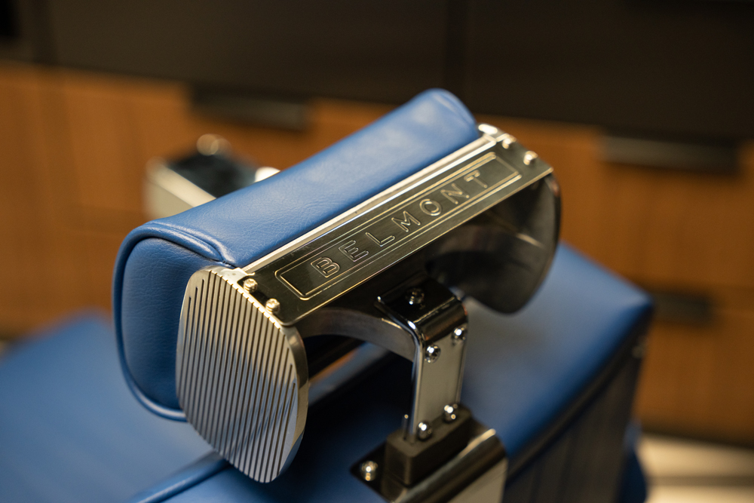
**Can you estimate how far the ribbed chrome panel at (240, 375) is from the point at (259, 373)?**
0.7 inches

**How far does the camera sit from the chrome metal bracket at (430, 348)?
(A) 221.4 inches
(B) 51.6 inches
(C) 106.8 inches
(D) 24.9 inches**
(D)

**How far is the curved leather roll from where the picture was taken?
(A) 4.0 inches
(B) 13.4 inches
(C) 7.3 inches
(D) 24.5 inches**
(D)

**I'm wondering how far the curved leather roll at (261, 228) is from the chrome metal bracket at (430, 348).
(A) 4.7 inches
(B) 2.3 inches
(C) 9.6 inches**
(A)

